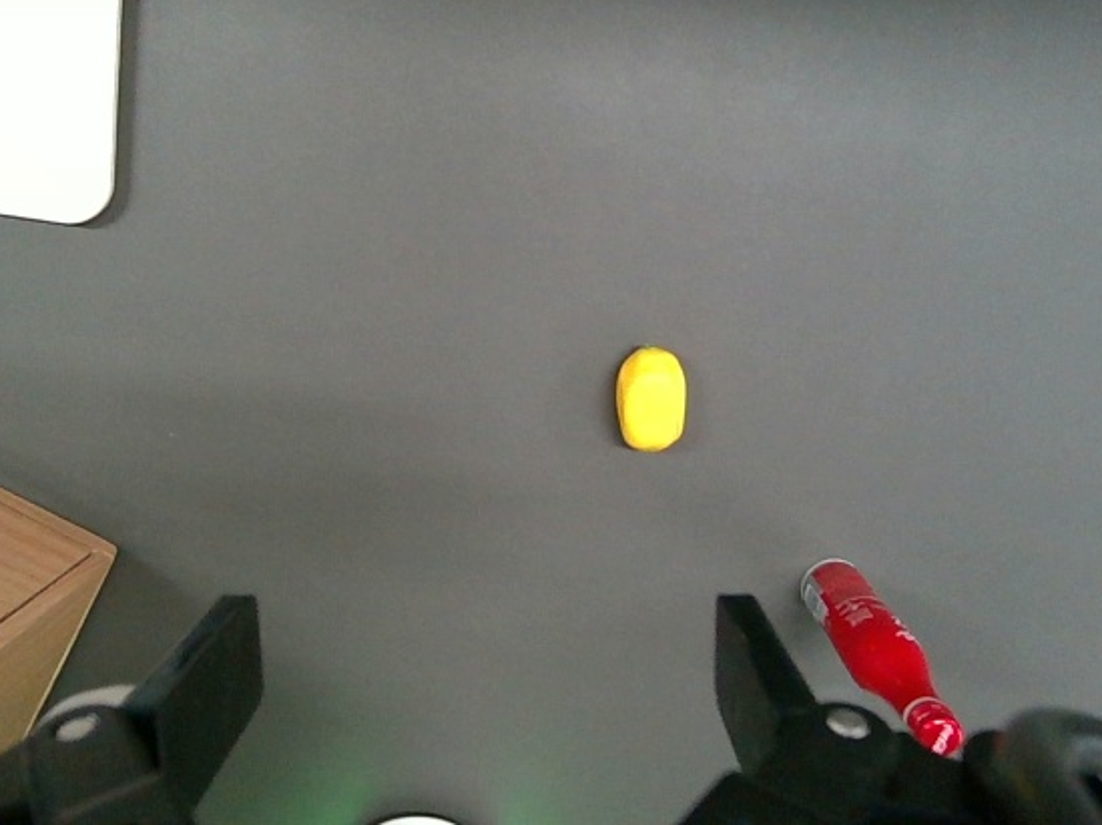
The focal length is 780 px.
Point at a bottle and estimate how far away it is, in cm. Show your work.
Pixel: (882, 653)
Edges: (858, 681), (912, 636)
Apparent size = √((912 - 858)² + (681 - 636)²) = 70 px
True size ≈ 4.8 cm
Distance = focal length × true size / apparent size = 780 × 4.8 / 70 = 53.5 cm
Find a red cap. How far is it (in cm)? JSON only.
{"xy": [934, 725], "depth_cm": 46.4}
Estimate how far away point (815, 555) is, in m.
0.64
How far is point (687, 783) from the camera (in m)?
0.68
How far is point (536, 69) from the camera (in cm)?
56.6
